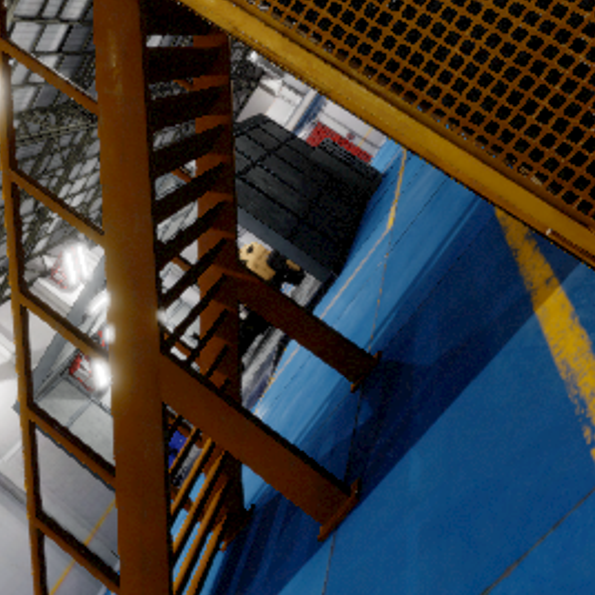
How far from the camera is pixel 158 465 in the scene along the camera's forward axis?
5.18m

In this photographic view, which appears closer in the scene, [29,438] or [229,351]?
[29,438]

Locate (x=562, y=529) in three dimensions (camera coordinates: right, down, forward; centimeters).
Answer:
(84, 74, 276)

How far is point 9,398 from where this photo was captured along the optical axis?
20.7 meters

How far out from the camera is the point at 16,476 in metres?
18.5

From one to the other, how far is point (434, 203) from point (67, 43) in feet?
40.9

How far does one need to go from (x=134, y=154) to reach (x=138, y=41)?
0.73 metres

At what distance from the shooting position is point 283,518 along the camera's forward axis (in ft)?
21.1

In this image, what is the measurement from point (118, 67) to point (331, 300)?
9.65 meters

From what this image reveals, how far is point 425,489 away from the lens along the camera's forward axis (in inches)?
159

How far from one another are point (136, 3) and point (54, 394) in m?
16.4

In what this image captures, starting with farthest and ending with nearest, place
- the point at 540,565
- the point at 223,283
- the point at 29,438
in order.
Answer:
the point at 223,283 > the point at 29,438 > the point at 540,565

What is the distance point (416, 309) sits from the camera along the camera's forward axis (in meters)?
6.85

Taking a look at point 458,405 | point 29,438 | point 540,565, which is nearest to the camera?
point 540,565

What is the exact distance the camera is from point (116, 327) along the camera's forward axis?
4880 mm

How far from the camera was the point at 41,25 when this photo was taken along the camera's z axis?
1578cm

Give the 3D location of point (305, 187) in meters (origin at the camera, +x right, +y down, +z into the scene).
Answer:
(0.10, -3.10, 19.68)

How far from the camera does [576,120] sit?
224 centimetres

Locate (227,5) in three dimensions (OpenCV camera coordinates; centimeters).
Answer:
(-23, -97, 224)

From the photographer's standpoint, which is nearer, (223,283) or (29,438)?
(29,438)

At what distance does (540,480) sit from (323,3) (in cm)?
199

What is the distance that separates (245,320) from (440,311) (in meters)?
13.2

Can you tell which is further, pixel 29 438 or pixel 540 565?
pixel 29 438
